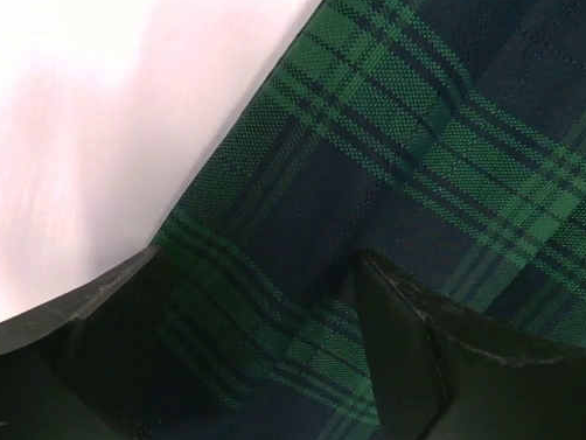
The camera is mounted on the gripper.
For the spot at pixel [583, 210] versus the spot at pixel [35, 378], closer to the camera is the spot at pixel [35, 378].
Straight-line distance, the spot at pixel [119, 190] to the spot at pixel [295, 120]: 0.057 m.
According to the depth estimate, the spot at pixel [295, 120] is 0.131 m from the camera.
